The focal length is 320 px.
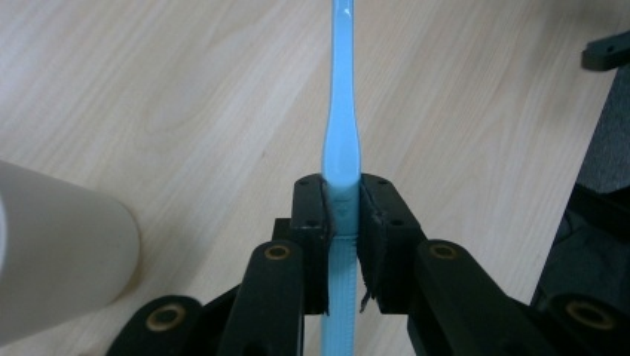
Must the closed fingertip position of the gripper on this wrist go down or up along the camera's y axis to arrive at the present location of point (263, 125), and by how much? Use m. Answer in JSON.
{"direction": "up", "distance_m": 0.042}

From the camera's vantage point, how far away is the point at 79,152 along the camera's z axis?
0.20m

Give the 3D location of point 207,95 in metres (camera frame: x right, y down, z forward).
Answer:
(-0.070, -0.054, 0.209)

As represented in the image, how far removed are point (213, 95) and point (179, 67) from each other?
0.03 meters

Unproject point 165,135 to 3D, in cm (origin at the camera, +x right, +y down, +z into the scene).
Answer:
(-9.4, -2.7, 20.2)

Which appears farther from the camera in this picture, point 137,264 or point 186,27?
point 186,27

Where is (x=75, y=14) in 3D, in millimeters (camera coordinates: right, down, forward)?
(-162, -111, 216)

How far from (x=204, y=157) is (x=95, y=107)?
7.7 centimetres

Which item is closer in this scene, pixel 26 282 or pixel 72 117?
pixel 26 282

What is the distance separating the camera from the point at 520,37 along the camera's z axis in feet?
0.77

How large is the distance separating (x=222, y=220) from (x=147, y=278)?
0.172 ft

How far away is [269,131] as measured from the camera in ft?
0.68

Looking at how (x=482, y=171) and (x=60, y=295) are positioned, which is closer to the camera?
(x=60, y=295)

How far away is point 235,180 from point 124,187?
0.07 m

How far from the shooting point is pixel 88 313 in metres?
0.18

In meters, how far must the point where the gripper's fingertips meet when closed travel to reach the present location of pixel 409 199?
0.10

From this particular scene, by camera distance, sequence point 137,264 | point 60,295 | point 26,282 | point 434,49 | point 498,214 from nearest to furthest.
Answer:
point 26,282
point 60,295
point 137,264
point 498,214
point 434,49

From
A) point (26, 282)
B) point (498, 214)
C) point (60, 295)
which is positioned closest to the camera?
point (26, 282)

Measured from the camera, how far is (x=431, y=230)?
200mm

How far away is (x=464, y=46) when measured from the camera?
0.753ft

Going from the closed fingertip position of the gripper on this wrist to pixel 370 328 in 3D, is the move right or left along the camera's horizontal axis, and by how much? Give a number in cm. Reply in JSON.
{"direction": "right", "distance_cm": 2.3}

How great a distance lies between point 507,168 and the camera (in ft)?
0.70

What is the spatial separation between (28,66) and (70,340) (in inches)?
6.76

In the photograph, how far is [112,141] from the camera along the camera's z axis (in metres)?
0.20

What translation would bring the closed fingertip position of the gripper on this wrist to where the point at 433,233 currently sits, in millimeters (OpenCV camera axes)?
(64, 27, 86)

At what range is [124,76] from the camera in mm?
209

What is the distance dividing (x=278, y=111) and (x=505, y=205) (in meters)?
0.16
